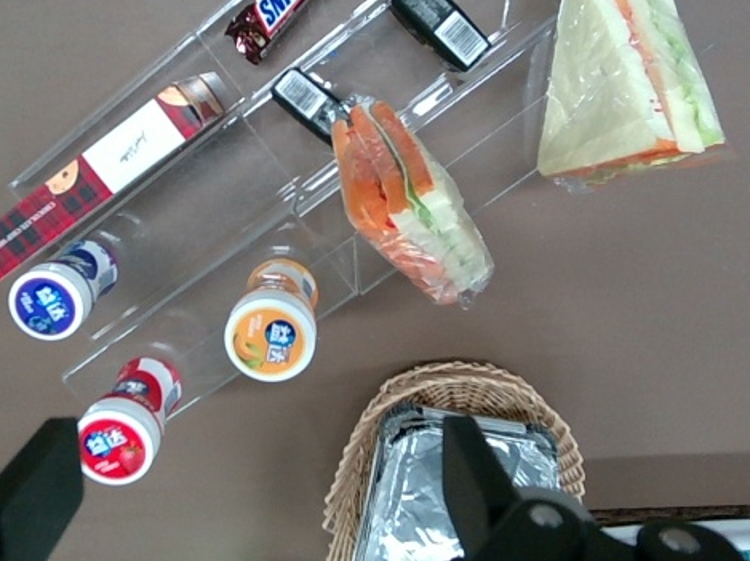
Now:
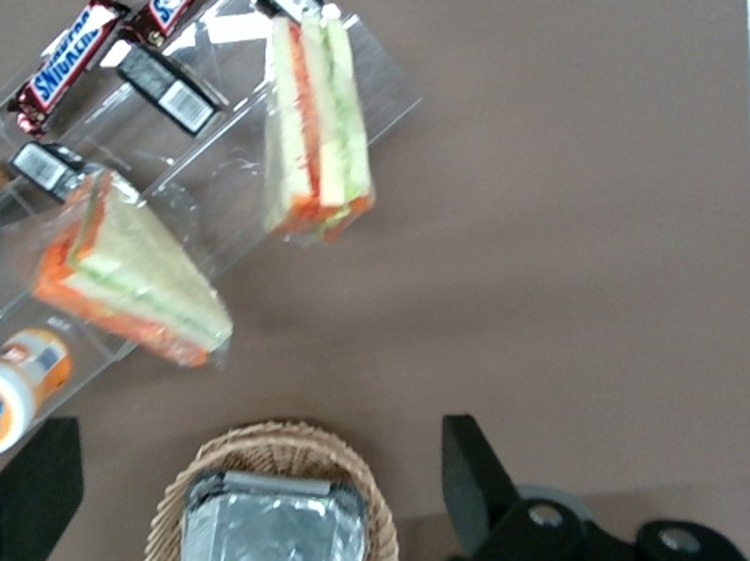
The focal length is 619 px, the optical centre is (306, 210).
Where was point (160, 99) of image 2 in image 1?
[436, 30]
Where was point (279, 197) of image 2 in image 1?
[619, 140]
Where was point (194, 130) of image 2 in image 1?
[467, 64]
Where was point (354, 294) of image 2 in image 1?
[552, 241]
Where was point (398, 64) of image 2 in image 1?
hidden
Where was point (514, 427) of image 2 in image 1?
[696, 381]
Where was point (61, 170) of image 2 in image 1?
[323, 99]
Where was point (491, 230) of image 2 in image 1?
[704, 184]
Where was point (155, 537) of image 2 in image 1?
[345, 464]
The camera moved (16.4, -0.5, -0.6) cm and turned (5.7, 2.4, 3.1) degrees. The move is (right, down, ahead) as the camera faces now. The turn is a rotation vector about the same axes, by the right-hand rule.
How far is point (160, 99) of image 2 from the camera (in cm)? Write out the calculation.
Same point in image 1: (436, 30)
Lens distortion: small
Without the rotation = (436, 30) rotated by (-5.7, -2.4, -3.1) degrees = (398, 90)
Shift in x = 398 - 160 = 238 px
Pixels from centre = 398 - 306 = 92 px
Depth = (focal length × move right - pixels from centre × move ahead) / shift = (619 × 16.4 - 92 × (-0.6)) / 238 = (10151.6 - (-55.2)) / 238 = 10206.8 / 238 = 42.9 cm
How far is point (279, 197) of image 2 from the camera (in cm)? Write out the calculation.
Same point in image 1: (619, 140)
Lens distortion: small
Without the rotation = (619, 140) rotated by (-5.7, -2.4, -3.1) degrees = (582, 187)
Shift in x = 582 - 279 = 303 px
Pixels from centre = 582 - 306 = 276 px
Depth = (focal length × move right - pixels from centre × move ahead) / shift = (619 × 16.4 - 276 × (-0.6)) / 303 = (10151.6 - (-165.6)) / 303 = 10317.2 / 303 = 34.1 cm
